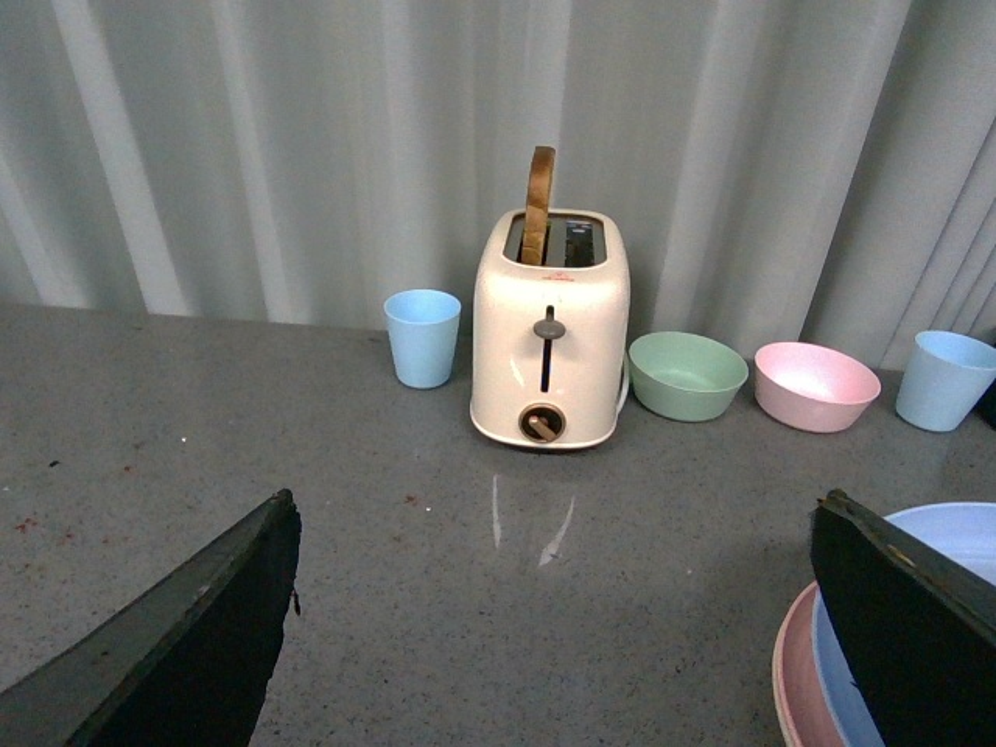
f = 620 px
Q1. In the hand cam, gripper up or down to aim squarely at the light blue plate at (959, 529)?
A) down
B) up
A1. A) down

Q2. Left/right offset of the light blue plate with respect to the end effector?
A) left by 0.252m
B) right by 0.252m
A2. B) right by 0.252m

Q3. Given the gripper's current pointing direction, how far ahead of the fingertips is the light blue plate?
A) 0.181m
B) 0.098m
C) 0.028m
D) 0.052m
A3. A) 0.181m

